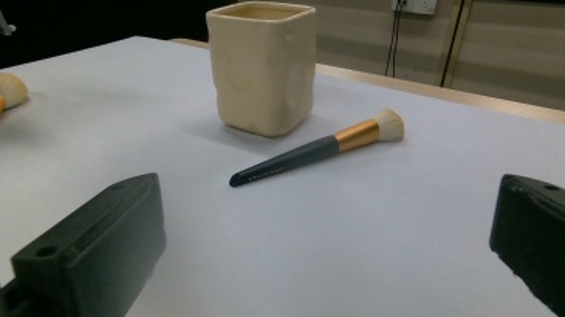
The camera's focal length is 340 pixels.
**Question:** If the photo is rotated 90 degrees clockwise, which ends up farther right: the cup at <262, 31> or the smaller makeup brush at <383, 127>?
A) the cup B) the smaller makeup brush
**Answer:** A

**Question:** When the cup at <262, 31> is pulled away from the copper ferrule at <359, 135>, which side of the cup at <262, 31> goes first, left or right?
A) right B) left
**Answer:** B

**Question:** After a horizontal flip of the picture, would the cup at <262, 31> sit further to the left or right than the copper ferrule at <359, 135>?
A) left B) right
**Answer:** B

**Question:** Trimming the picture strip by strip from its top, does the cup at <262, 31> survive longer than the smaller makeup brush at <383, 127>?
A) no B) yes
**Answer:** A

